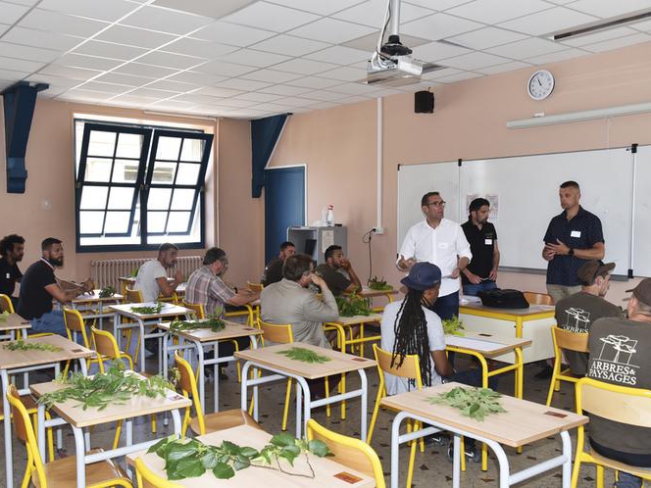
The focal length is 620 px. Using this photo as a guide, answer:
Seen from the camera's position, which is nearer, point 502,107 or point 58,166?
point 502,107

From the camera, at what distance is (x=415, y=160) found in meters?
8.18

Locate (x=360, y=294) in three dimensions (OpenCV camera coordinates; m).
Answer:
(0.36, 0.53, 6.54)

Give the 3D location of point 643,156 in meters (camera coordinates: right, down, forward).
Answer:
(2.98, -0.82, 5.89)

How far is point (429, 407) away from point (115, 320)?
4.29 m

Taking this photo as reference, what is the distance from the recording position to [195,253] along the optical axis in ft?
34.6

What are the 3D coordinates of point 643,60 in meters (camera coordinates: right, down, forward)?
(2.97, -1.72, 5.87)

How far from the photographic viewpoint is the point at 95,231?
9907 mm

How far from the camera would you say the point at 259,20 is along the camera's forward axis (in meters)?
5.18

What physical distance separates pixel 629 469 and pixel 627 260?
12.2ft

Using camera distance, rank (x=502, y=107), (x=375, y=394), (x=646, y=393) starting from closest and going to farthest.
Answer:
(x=646, y=393) → (x=375, y=394) → (x=502, y=107)

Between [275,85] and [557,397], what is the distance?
192 inches

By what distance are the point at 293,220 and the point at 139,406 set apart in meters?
7.72

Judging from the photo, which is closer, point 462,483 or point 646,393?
point 646,393

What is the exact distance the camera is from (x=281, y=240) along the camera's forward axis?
1057 cm

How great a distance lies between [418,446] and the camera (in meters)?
4.24

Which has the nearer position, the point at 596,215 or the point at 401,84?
the point at 596,215

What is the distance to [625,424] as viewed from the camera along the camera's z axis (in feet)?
9.06

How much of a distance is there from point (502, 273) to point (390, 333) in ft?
12.5

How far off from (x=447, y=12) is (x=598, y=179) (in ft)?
8.16

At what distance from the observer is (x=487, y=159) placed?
726cm

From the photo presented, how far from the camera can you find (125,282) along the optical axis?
852cm

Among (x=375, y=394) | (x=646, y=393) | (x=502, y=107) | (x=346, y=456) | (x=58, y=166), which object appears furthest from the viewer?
(x=58, y=166)
